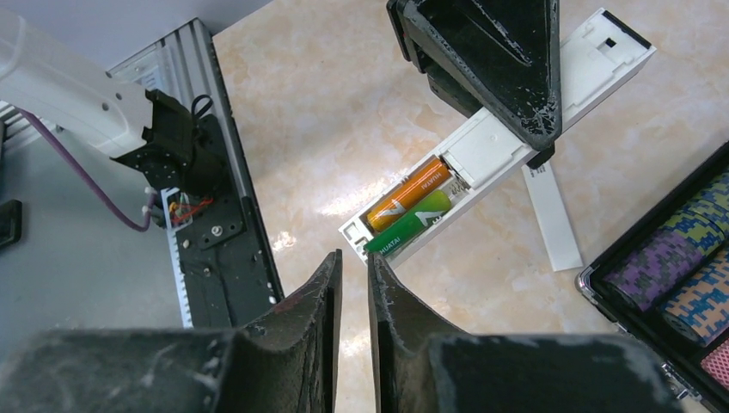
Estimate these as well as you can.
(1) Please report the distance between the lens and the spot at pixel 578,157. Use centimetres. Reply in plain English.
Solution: I'd say 39.0 centimeters.
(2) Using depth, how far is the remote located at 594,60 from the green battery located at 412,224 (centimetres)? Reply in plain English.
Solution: They're about 10.1 centimeters apart.
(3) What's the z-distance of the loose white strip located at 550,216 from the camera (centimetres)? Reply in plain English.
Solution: Maybe 38.0 centimeters.
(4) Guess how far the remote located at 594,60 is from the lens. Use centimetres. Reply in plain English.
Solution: Around 15.2 centimeters.
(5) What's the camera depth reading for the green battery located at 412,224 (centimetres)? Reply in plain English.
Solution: Somewhere near 16.5 centimeters.
